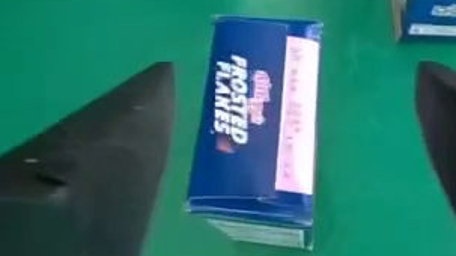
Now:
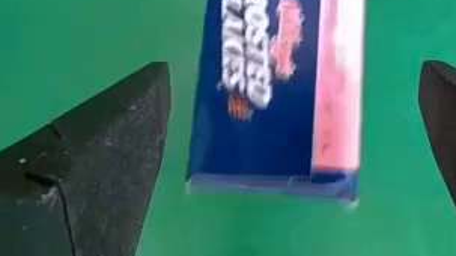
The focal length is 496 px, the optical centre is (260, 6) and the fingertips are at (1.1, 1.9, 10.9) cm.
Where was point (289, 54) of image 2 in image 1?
[261, 110]
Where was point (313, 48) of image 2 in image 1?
[278, 106]
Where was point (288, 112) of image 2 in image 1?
[259, 149]
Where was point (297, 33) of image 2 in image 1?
[266, 96]
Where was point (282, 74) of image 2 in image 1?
[255, 123]
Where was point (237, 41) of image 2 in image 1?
[224, 102]
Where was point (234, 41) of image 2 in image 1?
[222, 102]
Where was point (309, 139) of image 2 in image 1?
[274, 168]
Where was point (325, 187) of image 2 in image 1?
[286, 208]
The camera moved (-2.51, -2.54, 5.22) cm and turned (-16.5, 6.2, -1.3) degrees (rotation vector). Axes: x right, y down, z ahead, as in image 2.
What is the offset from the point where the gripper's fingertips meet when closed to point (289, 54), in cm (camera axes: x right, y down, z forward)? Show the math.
In image 1: (261, 110)
Lens distortion: small
Corrected for the turn = (261, 110) rotated by (16.5, -6.2, 1.3) degrees = (207, -35)
Parallax in y = -35 - 54 = -89 px
Pixels from centre = -35 - 6 = -41 px
Depth = (focal length × move down - pixels from centre × move ahead) / parallax = (496 × (-2.54) - (-41) × 5.22) / (-89) = (-1259.84 - (-214.02)) / (-89) = -1045.82 / (-89) = 11.8 cm
Right of the camera = (x - centre x) × depth / focal length = (289 - 260) × 11.8 / 496 = 0.7 cm
Down from the camera = (y - centre y) × depth / focal length = (54 - 6) × 11.8 / 496 = 1.1 cm
Offset = (right, down, depth) - fingertips = (0.7, 1.1, 11.8) - (1.1, 1.9, 10.9) = (-0.4, -0.8, 0.9) cm
Between the fingers? maybe
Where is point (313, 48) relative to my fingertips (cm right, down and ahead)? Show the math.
In image 1: (278, 106)
Lens distortion: small
Corrected for the turn = (278, 106) rotated by (16.5, -6.2, 1.3) degrees = (223, -39)
Parallax in x = 223 - 313 = -90 px
Pixels from centre = 223 - 260 = -37 px
Depth = (focal length × move right - pixels from centre × move ahead) / parallax = (496 × (-2.51) - (-37) × 5.22) / (-90) = (-1244.96 - (-193.14)) / (-90) = -1051.82 / (-90) = 11.7 cm
Right of the camera = (x - centre x) × depth / focal length = (313 - 260) × 11.7 / 496 = 1.3 cm
Down from the camera = (y - centre y) × depth / focal length = (48 - 6) × 11.7 / 496 = 1.0 cm
Offset = (right, down, depth) - fingertips = (1.3, 1.0, 11.7) - (1.1, 1.9, 10.9) = (0.2, -0.9, 0.8) cm
Between the fingers? maybe
